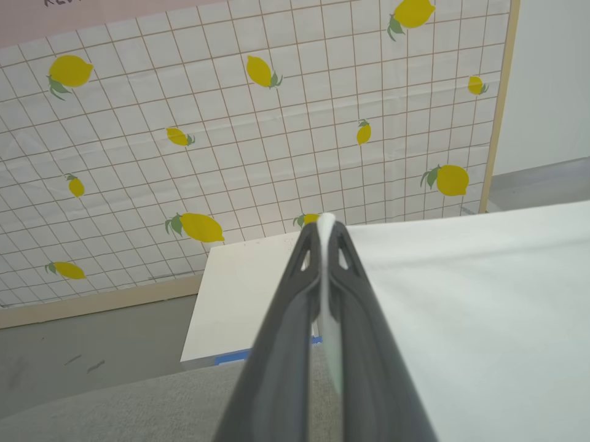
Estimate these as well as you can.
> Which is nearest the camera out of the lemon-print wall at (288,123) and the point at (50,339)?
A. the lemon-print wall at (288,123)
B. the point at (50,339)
A
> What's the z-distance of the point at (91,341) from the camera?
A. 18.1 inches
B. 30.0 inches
B
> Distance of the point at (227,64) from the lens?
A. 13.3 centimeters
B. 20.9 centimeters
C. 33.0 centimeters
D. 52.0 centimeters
D
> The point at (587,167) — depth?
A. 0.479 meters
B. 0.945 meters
B
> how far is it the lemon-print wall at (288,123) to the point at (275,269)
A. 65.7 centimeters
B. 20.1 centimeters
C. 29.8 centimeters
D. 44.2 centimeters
C
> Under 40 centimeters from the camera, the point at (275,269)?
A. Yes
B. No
B
